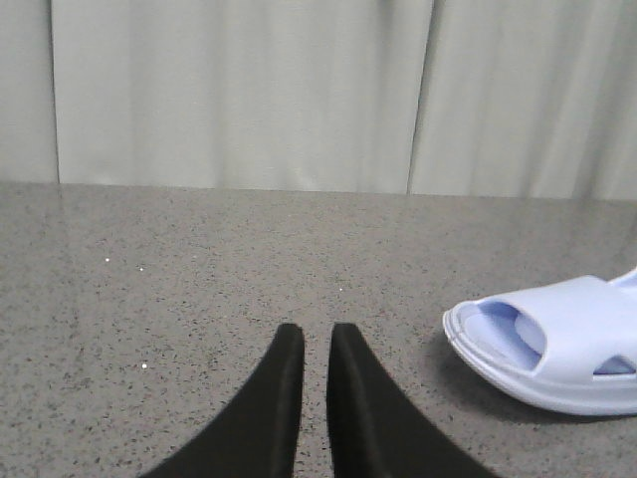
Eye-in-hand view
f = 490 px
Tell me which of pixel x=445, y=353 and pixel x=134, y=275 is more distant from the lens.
My answer is pixel x=134, y=275.
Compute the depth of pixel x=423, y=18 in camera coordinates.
Around 59.2cm.
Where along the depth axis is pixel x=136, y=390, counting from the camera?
Maybe 29.0cm.
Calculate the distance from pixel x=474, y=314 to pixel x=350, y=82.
That's roughly 37.1cm.
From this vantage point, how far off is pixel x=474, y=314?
33.0cm, roughly.
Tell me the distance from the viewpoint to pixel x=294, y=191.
Close to 63.9cm.
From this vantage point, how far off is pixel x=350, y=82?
Around 61.1cm.
